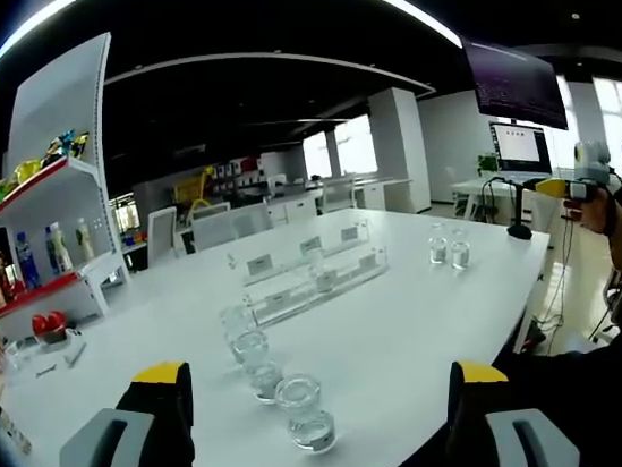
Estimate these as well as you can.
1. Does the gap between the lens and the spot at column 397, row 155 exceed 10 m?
no
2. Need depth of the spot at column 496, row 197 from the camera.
I'd say 1.78 m.
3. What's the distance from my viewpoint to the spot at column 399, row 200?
It's about 4.43 m away.
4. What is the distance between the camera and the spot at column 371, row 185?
The camera is 3.32 m from the spot at column 371, row 185.
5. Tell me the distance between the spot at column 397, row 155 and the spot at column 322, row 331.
It comes to 4.55 m.
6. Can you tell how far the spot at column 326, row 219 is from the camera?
About 1.34 m from the camera.
